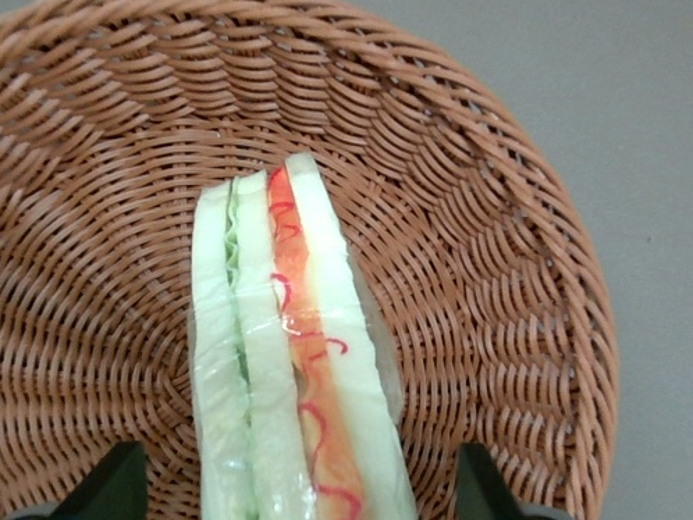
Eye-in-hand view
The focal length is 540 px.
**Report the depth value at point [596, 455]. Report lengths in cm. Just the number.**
19.0

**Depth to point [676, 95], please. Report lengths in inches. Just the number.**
10.0

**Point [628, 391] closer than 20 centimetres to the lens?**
Nope

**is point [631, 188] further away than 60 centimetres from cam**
Nope

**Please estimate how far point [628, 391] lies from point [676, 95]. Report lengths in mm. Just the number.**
141

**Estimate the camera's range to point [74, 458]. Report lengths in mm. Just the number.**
221

